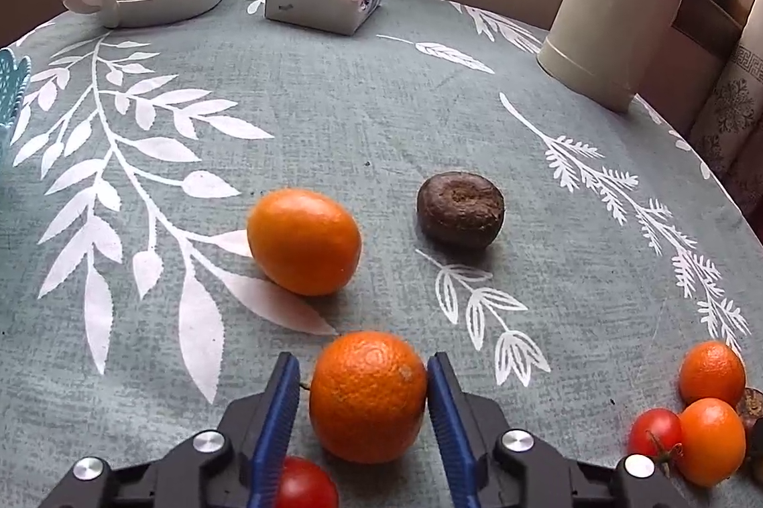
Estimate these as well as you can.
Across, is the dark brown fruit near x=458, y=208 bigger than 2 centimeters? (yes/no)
yes
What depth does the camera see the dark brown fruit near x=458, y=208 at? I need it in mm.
179
